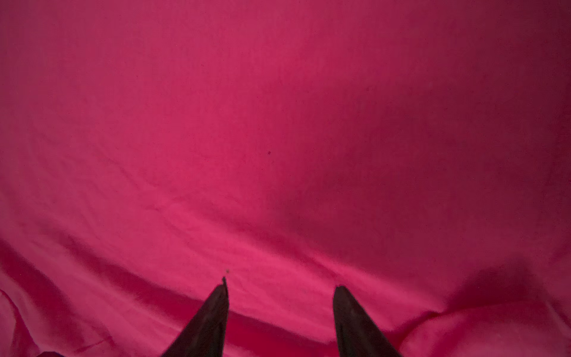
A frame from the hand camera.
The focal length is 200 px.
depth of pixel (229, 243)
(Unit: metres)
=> 0.140 metres
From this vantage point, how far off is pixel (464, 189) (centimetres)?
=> 10.4 centimetres
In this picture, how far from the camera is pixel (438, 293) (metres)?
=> 0.113 metres
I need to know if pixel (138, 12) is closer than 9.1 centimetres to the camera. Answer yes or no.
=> No
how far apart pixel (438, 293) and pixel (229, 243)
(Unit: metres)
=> 0.129 metres
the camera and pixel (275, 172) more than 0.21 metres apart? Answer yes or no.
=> No
